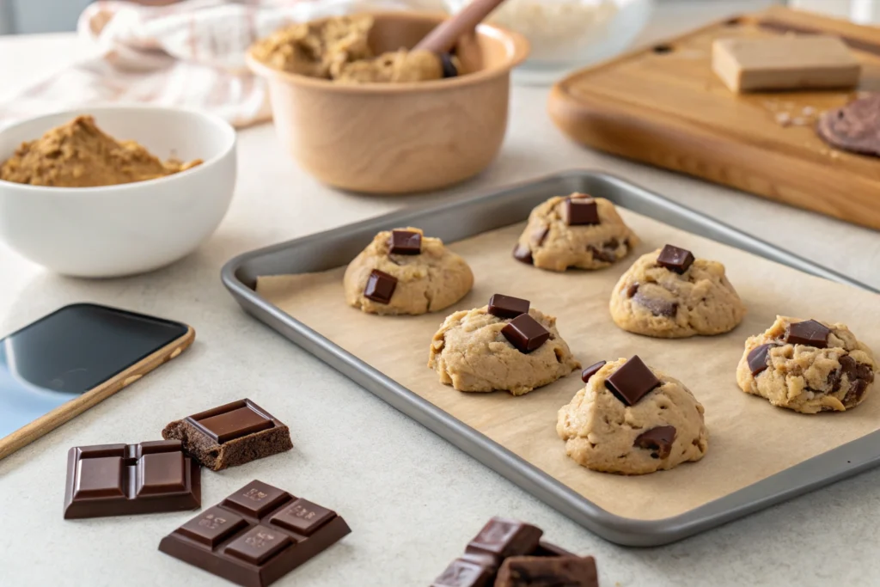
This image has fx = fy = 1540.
### distance camera pixel [365, 272]
a: 38.5 cm b: 77.1 cm
b

### In this picture, how far from the camera is the broken chocolate bar piece @ [131, 480]?
a: 139.0 cm b: 63.3 cm
b

### Is the cookie dough ball @ [497, 355] in excess of 120 cm from the lens?
a: No b: Yes
a

### From the camera, how far is the butter block @ [784, 64]?
a: 49.4 cm b: 34.9 cm c: 99.2 cm d: 70.0 cm
c

